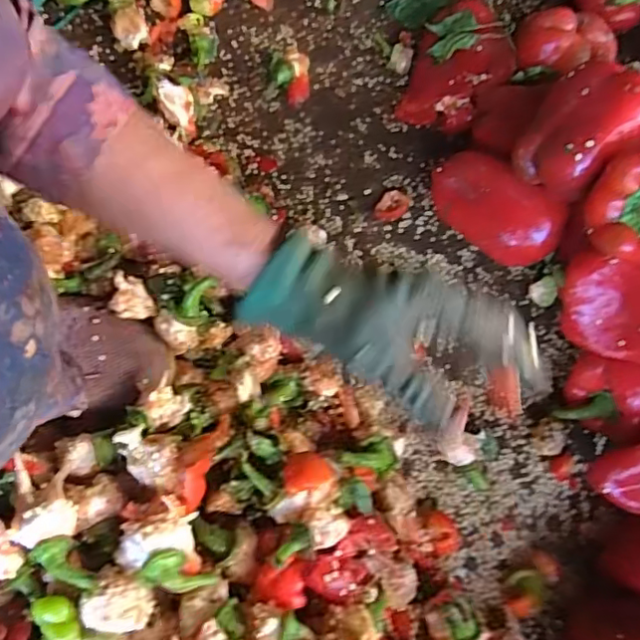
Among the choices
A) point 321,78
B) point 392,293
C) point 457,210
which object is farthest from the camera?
point 321,78

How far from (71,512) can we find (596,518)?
405mm

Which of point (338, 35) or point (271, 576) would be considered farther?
point (338, 35)

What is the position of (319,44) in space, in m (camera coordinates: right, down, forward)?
(-0.001, -0.281, 0.573)

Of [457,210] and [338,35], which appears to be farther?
[338,35]

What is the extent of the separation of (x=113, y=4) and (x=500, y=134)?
38.4 centimetres

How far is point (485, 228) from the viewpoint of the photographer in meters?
0.497

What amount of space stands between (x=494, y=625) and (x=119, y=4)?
25.15 inches

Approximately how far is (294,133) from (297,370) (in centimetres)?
23.8

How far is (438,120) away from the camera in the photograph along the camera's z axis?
55.1cm

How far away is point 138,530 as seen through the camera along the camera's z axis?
379 millimetres

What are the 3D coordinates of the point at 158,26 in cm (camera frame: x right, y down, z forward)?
(-16.1, -29.4, 56.0)

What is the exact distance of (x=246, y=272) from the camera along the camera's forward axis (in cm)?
28.7

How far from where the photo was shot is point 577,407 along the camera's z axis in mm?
467

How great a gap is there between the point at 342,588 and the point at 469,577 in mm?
127

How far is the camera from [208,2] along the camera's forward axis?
0.559m

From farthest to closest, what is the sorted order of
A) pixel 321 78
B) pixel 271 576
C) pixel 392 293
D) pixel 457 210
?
1. pixel 321 78
2. pixel 457 210
3. pixel 271 576
4. pixel 392 293

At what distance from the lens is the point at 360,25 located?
1.878 feet

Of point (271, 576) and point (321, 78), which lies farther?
point (321, 78)

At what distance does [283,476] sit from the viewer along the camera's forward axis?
1.411 ft

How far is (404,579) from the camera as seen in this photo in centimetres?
44.6

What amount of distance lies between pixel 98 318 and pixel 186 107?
21.0cm

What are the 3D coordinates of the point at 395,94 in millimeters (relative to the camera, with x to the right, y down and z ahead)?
(75, -224, 562)
